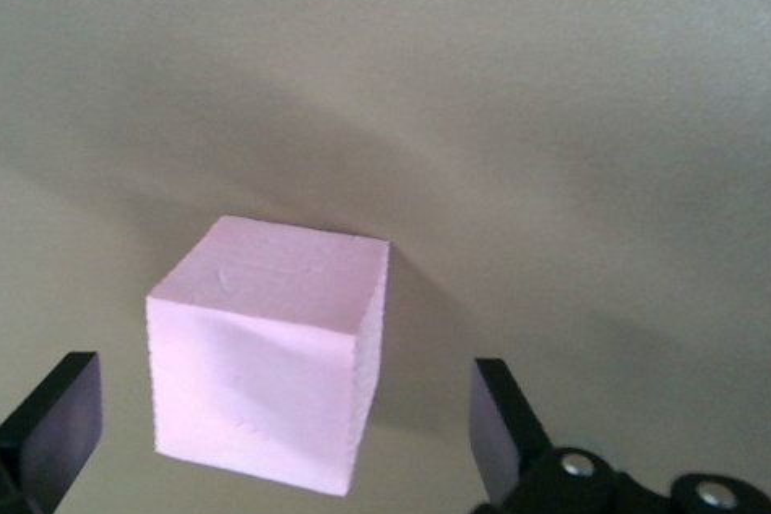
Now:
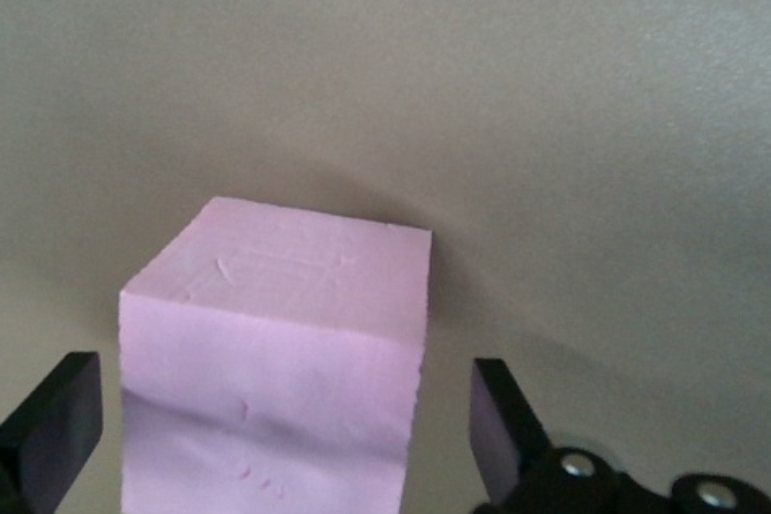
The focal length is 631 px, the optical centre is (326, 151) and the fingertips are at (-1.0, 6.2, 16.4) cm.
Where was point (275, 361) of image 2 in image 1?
[254, 346]
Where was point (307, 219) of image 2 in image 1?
[291, 234]
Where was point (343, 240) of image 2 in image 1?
[316, 251]
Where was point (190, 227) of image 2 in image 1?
[202, 243]
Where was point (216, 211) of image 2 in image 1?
[223, 228]
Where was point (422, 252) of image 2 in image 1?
[379, 260]
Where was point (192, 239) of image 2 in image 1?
[202, 253]
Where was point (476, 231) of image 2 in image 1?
[430, 240]
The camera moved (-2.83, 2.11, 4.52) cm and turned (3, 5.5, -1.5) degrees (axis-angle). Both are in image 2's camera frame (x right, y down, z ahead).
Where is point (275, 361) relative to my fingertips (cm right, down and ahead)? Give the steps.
Same point in image 1: (254, 346)
Lens distortion: small
With the camera's turn undone = (254, 346) rotated by (-3, -5.5, 1.5) degrees = (184, 384)
Disparity in x = 184 - 275 = -91 px
Pixels from centre = 184 - 326 = -142 px
Depth = (focal length · move right - pixels from centre · move ahead) / disparity = (631 · (-2.83) - (-142) · 4.52) / (-91) = (-1785.73 - (-641.84)) / (-91) = -1143.89 / (-91) = 12.6 cm
Right of the camera = (x - centre x) · depth / focal length = (275 - 326) · 12.6 / 631 = -1.0 cm
Down from the camera = (y - centre y) · depth / focal length = (361 - 151) · 12.6 / 631 = 4.2 cm
From the fingertips = (right, down, depth) - fingertips = (-1.0, 4.2, 12.6) - (-1.0, 6.2, 16.4) = (0.0, -2.0, -3.8) cm
Is that point where the fingertips would close? no
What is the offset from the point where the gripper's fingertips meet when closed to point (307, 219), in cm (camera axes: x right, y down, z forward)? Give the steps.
Same point in image 1: (291, 234)
Lens distortion: small
With the camera's turn undone = (291, 234) rotated by (-3, -5.5, 1.5) degrees = (227, 267)
Disparity in x = 227 - 307 = -80 px
Pixels from centre = 227 - 326 = -99 px
Depth = (focal length · move right - pixels from centre · move ahead) / disparity = (631 · (-2.83) - (-99) · 4.52) / (-80) = (-1785.73 - (-447.48)) / (-80) = -1338.25 / (-80) = 16.7 cm
Right of the camera = (x - centre x) · depth / focal length = (307 - 326) · 16.7 / 631 = -0.5 cm
Down from the camera = (y - centre y) · depth / focal length = (219 - 151) · 16.7 / 631 = 1.8 cm
From the fingertips = (right, down, depth) - fingertips = (-0.5, 1.8, 16.7) - (-1.0, 6.2, 16.4) = (0.5, -4.4, 0.3) cm
Is that point where the fingertips would close? no
